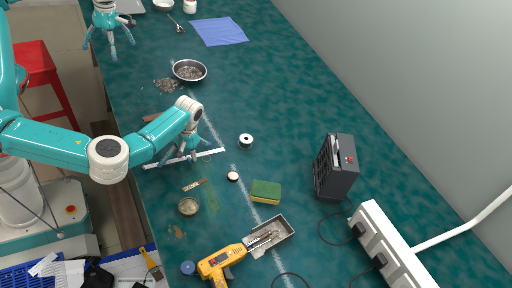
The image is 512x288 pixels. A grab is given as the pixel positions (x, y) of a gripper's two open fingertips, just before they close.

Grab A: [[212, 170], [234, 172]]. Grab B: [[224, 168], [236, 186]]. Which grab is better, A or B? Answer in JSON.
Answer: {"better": "B", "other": "finger_hits_object"}

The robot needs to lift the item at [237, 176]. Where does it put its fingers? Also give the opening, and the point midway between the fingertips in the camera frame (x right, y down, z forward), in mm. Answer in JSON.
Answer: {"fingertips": [[223, 174], [242, 178]], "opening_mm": 67, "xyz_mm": [-77, 107, 1256]}

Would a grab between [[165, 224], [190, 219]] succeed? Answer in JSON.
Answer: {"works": false, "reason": "finger_hits_object"}

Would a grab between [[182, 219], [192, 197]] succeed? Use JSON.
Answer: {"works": true}

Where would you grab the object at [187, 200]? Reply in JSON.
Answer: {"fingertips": [[174, 207], [202, 209]]}

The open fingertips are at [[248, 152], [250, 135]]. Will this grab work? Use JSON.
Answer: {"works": true}

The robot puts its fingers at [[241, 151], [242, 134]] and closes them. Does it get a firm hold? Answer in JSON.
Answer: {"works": true}

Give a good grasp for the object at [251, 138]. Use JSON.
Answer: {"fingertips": [[235, 140], [255, 145]]}

